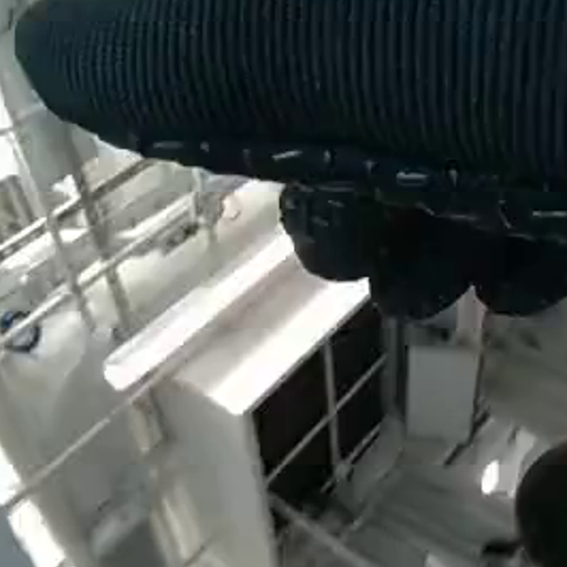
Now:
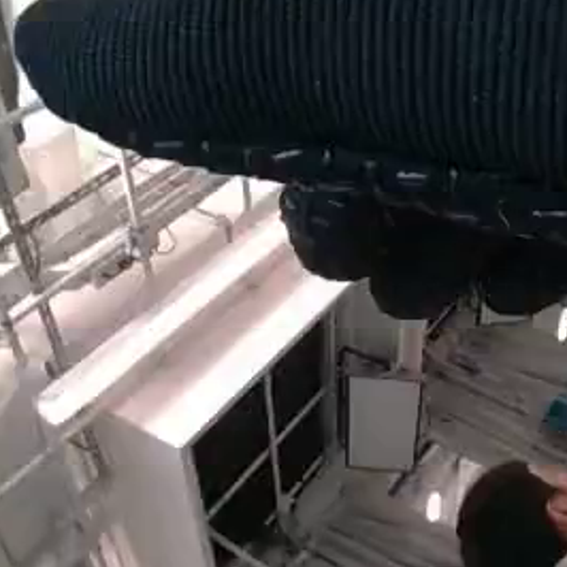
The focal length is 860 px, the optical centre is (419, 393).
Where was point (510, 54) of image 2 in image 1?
moved
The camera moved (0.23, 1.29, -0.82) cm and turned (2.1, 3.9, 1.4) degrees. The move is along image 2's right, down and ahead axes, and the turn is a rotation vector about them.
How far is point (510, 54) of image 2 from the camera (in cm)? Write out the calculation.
Same point in image 1: it moved, so can't triangulate
Estimated depth ≈ 6.8 cm
